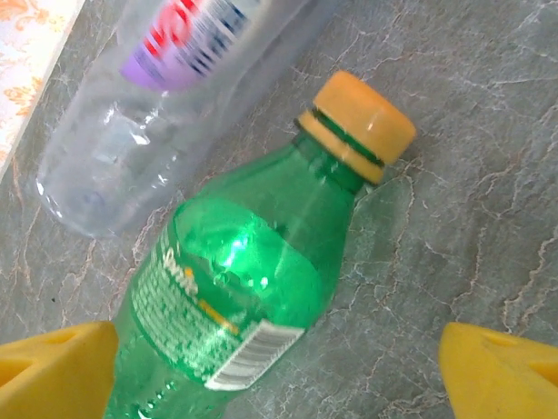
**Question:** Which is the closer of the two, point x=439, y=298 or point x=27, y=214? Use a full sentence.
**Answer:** Depth-wise, of point x=439, y=298 and point x=27, y=214, the nearer is point x=439, y=298.

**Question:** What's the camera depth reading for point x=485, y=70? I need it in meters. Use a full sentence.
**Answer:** From where the picture was taken, point x=485, y=70 is about 0.111 m away.

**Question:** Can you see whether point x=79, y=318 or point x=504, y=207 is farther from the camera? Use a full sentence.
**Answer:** Between point x=79, y=318 and point x=504, y=207, the more distant from the lens is point x=79, y=318.

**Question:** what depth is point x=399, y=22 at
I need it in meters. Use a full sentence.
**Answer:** In camera coordinates, point x=399, y=22 has a depth of 0.124 m.

